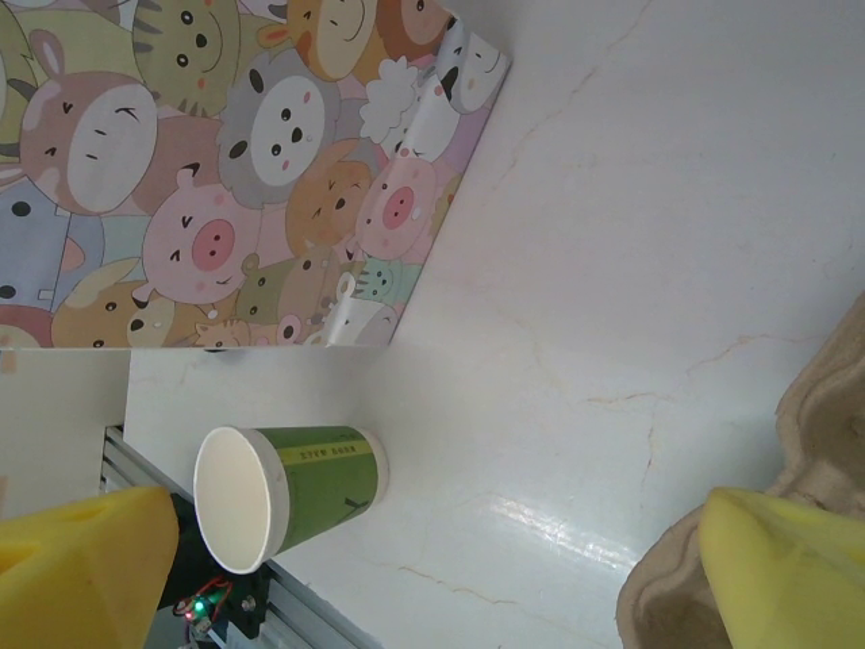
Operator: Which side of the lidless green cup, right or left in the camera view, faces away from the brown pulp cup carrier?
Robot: left
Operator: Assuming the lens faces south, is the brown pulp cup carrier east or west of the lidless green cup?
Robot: west
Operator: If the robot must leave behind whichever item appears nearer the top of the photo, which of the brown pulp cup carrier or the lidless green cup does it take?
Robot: the brown pulp cup carrier
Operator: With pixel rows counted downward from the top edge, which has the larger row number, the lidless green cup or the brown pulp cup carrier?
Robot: the brown pulp cup carrier
